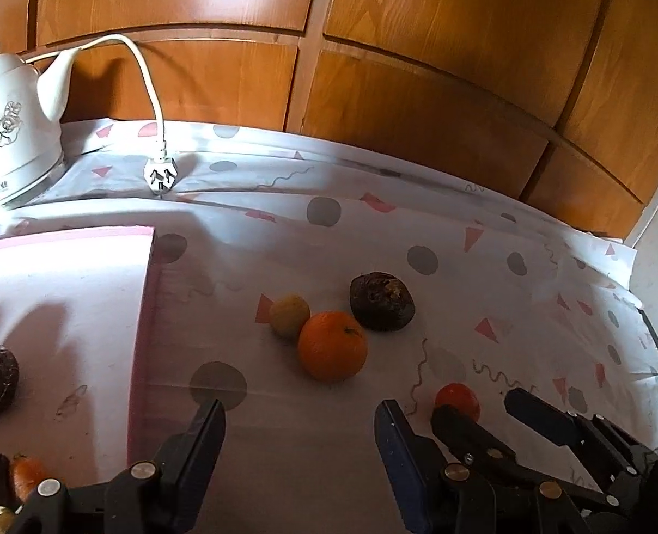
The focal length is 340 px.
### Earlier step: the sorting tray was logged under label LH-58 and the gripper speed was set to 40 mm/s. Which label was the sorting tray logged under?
Label LH-58

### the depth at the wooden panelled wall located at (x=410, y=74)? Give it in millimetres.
367 millimeters

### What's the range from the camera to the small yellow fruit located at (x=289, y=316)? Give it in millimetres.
190 millimeters

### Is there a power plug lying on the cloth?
Yes, a white plug is lying on the cloth.

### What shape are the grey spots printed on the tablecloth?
The grey spots are round.

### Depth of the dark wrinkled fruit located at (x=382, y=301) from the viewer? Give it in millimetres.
220 millimeters

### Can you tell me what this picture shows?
It shows black gripper jaws over a patterned white cloth with some fruit-like items on it, a white kettle at the left and wooden panelling behind.

